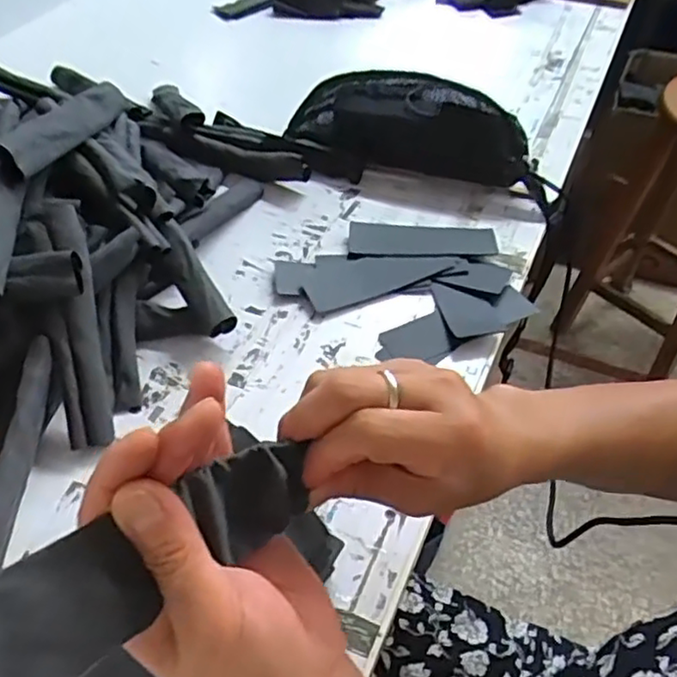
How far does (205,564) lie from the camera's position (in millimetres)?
244

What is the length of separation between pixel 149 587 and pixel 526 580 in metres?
1.123

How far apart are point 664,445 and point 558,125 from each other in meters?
0.568

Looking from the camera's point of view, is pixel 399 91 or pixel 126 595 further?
pixel 399 91

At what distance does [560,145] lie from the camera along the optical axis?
816 mm

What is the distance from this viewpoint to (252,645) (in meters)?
0.240

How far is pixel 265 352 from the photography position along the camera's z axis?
594 mm

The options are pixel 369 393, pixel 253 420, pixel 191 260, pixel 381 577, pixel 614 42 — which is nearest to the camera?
pixel 369 393

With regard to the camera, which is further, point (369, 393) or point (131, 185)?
point (131, 185)

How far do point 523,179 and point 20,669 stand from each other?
0.647 meters

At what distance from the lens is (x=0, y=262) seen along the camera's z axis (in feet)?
1.575

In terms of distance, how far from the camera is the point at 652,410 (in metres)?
0.411

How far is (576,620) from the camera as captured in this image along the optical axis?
48.01 inches

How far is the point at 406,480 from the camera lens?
28.6 cm

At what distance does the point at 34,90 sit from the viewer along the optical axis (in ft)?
2.454

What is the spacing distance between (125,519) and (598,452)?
0.860 ft

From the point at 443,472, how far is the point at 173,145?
0.624 m

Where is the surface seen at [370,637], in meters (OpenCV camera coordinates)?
(0.021, 0.192, 0.428)

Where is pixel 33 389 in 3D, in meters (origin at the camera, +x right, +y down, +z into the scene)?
(-0.221, 0.037, 0.483)

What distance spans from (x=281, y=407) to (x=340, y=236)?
0.226 m

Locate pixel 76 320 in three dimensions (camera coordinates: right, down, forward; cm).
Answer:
(-19.8, -1.3, 50.6)

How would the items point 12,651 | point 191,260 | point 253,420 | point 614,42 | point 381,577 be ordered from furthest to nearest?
point 614,42
point 191,260
point 253,420
point 381,577
point 12,651
